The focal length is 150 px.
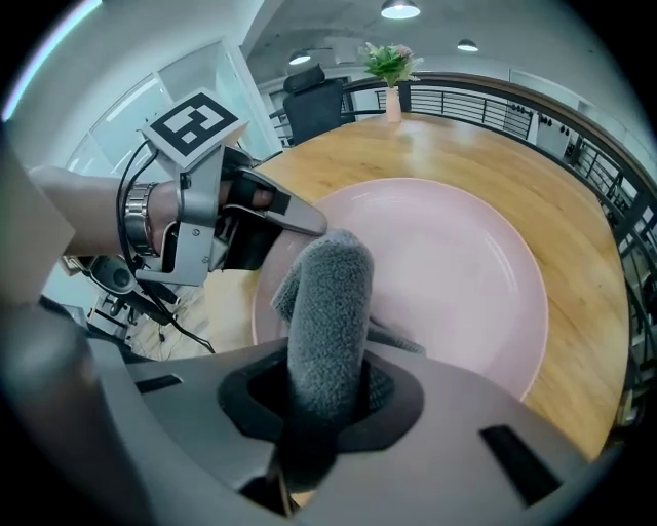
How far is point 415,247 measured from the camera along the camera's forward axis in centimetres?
15.3

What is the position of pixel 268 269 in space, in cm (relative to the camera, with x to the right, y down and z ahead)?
(-5.6, 0.9, 14.1)

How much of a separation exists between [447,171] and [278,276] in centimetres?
31.9

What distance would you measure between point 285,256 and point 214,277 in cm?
14.3

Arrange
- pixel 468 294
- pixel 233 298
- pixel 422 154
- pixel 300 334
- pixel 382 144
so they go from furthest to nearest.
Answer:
pixel 382 144 → pixel 422 154 → pixel 233 298 → pixel 468 294 → pixel 300 334

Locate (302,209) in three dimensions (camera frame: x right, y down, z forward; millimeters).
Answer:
(-24, -48, 141)

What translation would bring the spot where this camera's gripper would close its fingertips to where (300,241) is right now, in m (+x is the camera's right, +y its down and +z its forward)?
(-0.022, -0.072, 0.057)

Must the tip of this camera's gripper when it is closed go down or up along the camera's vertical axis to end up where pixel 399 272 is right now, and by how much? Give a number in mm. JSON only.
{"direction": "up", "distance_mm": 40}

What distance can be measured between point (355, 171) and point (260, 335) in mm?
300

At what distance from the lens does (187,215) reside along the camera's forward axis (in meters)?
0.081

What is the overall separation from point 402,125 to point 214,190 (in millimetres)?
629

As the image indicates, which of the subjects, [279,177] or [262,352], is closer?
[262,352]

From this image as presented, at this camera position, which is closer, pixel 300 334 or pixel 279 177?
pixel 300 334

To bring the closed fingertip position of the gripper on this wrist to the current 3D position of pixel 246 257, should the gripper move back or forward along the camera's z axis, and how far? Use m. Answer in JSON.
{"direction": "forward", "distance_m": 0.051}

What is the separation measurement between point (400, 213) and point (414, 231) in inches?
1.14

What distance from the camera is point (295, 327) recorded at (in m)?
0.070

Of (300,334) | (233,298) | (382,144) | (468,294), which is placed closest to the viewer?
(300,334)

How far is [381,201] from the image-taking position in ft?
0.595

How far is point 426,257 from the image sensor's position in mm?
144

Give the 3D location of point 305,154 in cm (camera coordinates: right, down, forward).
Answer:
(-6.7, -31.4, 40.8)

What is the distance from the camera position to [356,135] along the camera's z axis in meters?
0.418

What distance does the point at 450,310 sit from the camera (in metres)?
0.111

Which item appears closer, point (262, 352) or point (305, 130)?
point (262, 352)

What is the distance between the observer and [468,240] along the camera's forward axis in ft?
0.424

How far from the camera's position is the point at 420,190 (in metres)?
0.161

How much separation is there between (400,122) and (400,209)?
0.559 metres

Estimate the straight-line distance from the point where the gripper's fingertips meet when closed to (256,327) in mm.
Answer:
51
